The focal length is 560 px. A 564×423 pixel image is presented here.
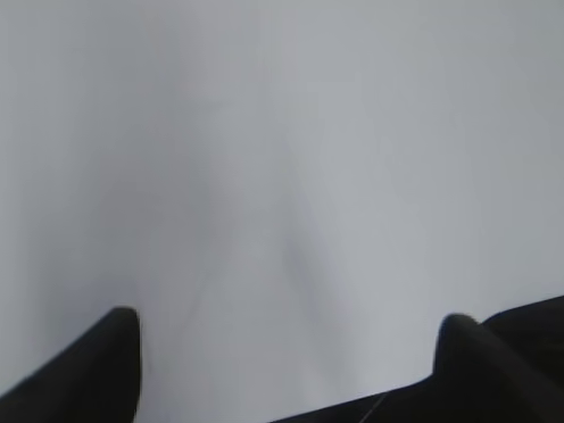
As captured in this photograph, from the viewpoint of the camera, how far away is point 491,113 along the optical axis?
0.31 m

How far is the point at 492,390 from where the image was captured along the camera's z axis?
0.307 ft

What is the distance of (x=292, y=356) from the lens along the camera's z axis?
0.29 metres

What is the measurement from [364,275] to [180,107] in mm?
138

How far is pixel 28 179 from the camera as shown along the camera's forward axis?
12.15 inches

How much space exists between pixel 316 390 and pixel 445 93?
0.17m

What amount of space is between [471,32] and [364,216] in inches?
4.93

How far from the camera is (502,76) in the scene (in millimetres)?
314

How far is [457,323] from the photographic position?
0.11 m

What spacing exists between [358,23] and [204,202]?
0.452 ft

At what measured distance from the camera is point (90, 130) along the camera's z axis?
314 mm

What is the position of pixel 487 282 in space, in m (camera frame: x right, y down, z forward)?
(0.106, 0.037, 0.291)

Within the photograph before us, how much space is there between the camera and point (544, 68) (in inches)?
12.36

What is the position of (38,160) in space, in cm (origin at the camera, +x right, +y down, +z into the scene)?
(-13.5, -2.8, 31.1)

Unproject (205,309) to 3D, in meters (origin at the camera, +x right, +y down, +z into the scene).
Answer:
(-0.040, 0.051, 0.292)

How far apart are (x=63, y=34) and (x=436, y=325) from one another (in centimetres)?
26.4

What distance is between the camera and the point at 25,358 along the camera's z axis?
0.950 ft

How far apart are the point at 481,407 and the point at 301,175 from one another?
215 millimetres
